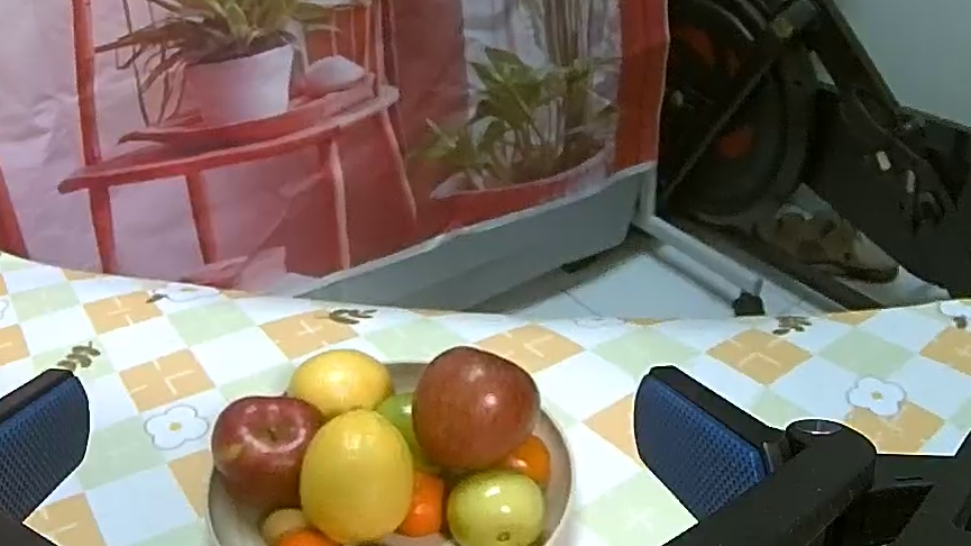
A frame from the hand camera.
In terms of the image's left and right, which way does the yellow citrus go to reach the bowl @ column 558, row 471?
right
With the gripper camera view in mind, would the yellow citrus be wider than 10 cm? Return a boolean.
false
